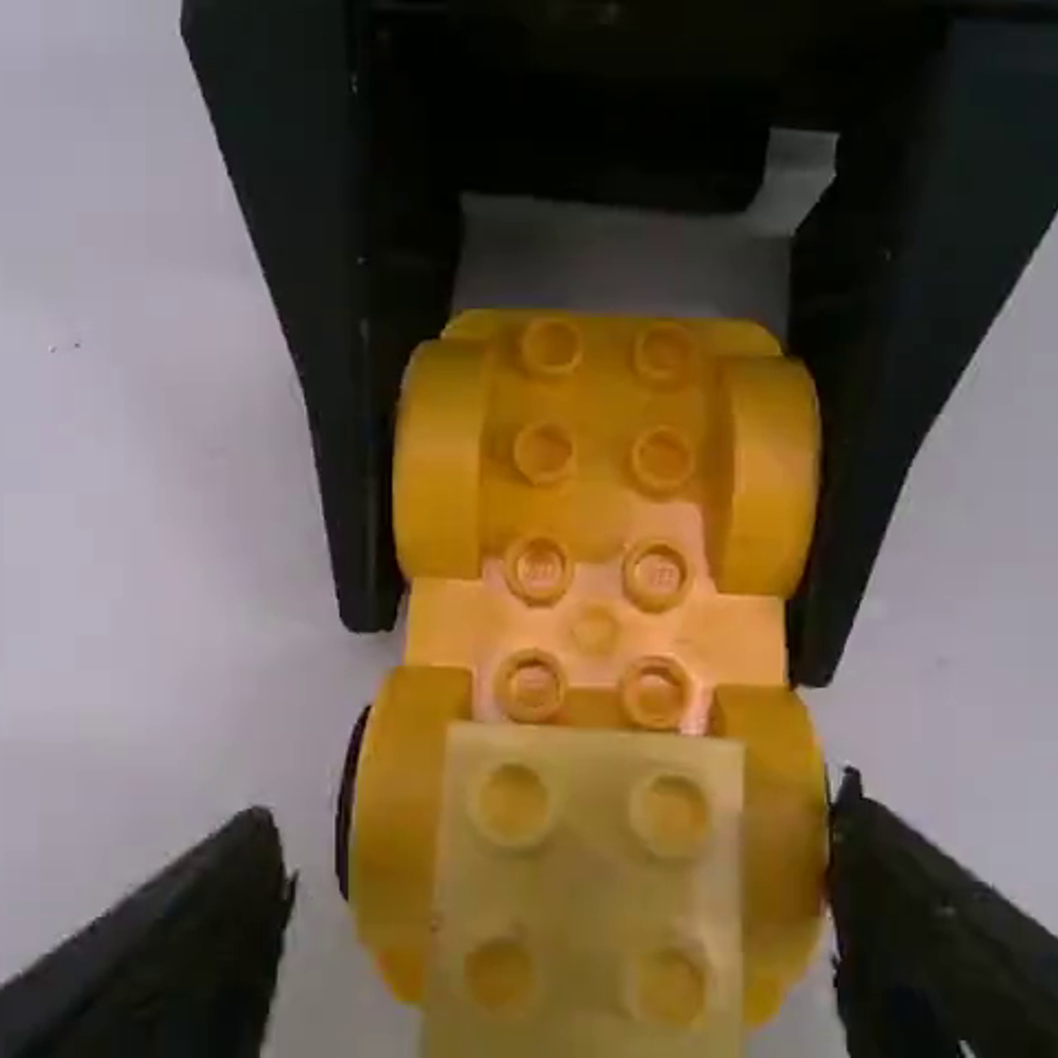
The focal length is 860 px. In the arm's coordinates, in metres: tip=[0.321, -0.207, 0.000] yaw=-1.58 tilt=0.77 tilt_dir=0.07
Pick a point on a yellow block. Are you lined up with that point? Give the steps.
Yellow block: at (585, 926)
Spot straight below the gripper: (556, 849)
Error right in the picture ≈ 0.004 m
Error up in the picture ≈ -0.007 m
Picture right, in the arm's axes = (cos(yaw), sin(yaw)) = (cos(-1.58), sin(-1.58)) = (-0.009, -1.000)
Picture up, in the arm's axes = (-sin(yaw), cos(yaw)) = (1.000, -0.009)
Move = error right × picture right + error up × picture up = 0.004 × (-0.009, -1.000) + (-0.007) × (1.000, -0.009) = (-0.007, -0.004) m
Goal = tip + move = (0.321, -0.207) + (-0.007, -0.004) = (0.314, -0.211) m
Length of the move = √((-0.007)² + (-0.004)²) = 0.008 m
Lined up (within 0.02 m)? 0.008 < 0.02, so yes
